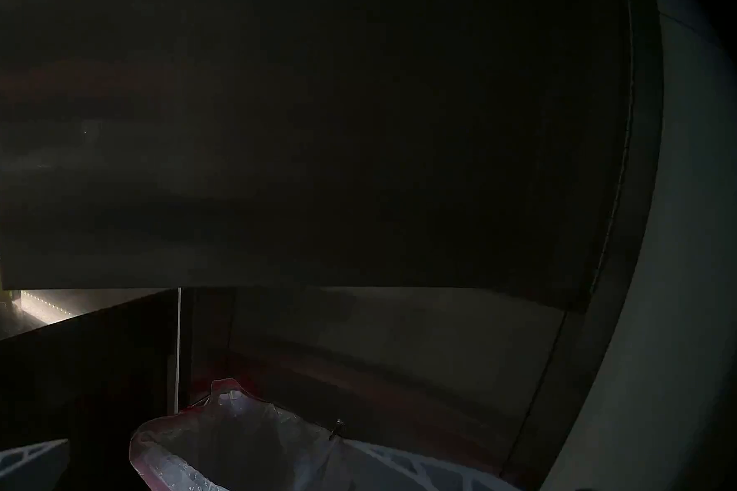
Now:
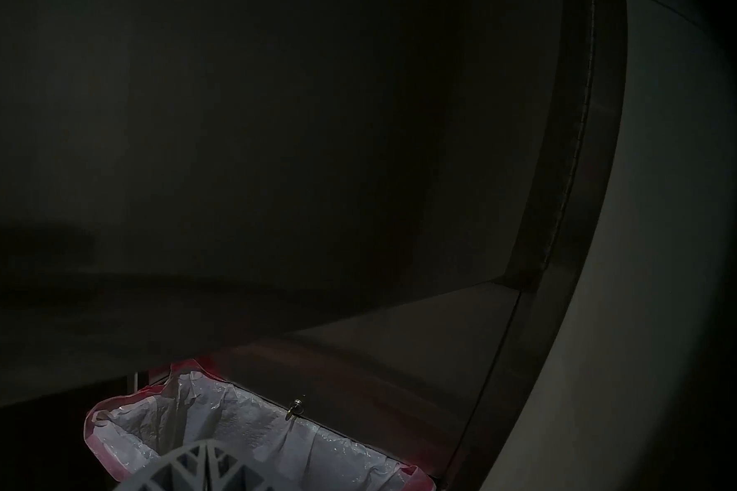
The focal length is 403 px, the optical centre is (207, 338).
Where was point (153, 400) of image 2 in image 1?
[195, 420]
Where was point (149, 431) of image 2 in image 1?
[192, 452]
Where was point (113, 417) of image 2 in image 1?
[157, 437]
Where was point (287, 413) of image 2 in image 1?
[331, 433]
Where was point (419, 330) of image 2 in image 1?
[465, 349]
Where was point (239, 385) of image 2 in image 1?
[280, 405]
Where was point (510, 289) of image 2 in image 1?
[555, 308]
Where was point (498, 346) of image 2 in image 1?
[545, 366]
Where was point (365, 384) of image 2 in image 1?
[410, 404]
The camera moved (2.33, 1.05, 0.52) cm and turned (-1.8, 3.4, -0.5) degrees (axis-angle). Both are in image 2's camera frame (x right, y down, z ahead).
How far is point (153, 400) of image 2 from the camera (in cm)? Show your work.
Same point in image 1: (195, 420)
Lens distortion: small
Without the rotation = (195, 420) rotated by (1.8, -3.4, 0.5) degrees = (170, 407)
Disparity in x = 170 - 153 = 17 px
Pixels from centre = 170 - 207 = -37 px
Depth = (focal length * move right - pixels from centre * move ahead) / disparity = (403 * 2.33 - (-37) * 0.52) / 17 = (938.99 - (-19.24)) / 17 = 958.23 / 17 = 56.4 cm
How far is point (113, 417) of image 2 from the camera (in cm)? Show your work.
Same point in image 1: (157, 437)
Lens distortion: small
Without the rotation = (157, 437) rotated by (1.8, -3.4, 0.5) degrees = (132, 424)
Disparity in x = 132 - 113 = 19 px
Pixels from centre = 132 - 207 = -75 px
Depth = (focal length * move right - pixels from centre * move ahead) / disparity = (403 * 2.33 - (-75) * 0.52) / 19 = (938.99 - (-39)) / 19 = 977.99 / 19 = 51.5 cm
